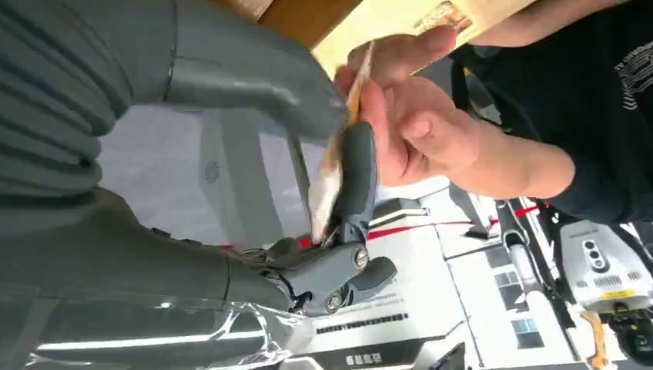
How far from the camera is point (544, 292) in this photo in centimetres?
155.5

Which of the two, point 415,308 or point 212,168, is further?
point 415,308

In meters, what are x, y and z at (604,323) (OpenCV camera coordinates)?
(1.201, 0.588, 1.426)

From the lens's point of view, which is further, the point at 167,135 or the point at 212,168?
the point at 167,135

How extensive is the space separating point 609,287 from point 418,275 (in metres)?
3.539

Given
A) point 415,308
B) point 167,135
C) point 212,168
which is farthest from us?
point 415,308

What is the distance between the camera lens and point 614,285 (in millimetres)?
1321

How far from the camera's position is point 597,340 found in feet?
4.618

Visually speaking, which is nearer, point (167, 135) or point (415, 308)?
point (167, 135)

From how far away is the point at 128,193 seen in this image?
7.515 ft

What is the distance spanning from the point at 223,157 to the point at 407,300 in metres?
4.070

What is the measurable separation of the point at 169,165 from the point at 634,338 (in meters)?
2.515

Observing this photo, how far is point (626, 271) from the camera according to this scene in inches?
51.49

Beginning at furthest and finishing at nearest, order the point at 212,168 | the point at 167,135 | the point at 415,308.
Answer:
the point at 415,308, the point at 167,135, the point at 212,168

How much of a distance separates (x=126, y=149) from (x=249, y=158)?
3.103ft

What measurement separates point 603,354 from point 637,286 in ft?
1.087

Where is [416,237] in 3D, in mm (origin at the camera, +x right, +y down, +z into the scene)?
(1316, 738, 4883)

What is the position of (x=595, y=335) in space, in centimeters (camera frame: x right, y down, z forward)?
(115.1, 63.6, 141.4)

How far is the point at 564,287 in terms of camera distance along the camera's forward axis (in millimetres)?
1474

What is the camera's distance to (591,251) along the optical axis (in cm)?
138.9

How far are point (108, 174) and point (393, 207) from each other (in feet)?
12.169

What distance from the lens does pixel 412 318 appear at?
15.033ft

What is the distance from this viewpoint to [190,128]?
1839mm
